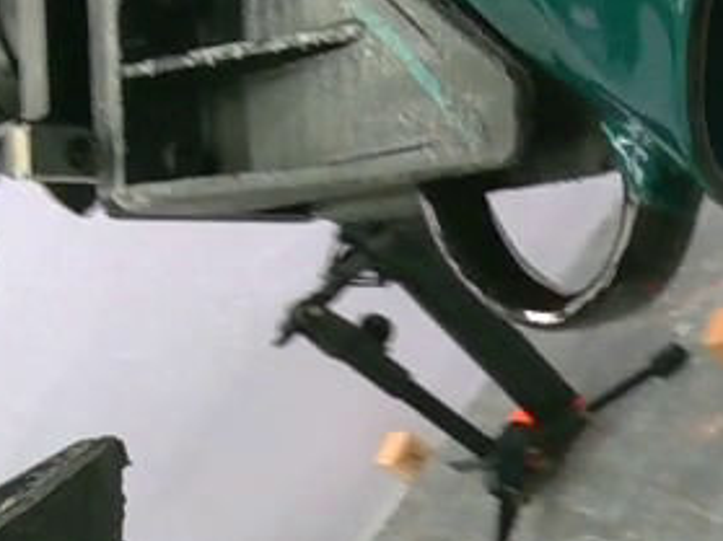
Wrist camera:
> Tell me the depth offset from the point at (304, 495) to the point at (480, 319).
-22.1 centimeters
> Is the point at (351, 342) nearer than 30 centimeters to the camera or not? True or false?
False
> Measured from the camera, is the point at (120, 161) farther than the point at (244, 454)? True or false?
False
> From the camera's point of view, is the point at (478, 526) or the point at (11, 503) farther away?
The point at (478, 526)
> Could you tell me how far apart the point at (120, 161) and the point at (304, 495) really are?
71.8 centimeters
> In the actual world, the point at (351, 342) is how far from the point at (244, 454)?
28.9 centimeters
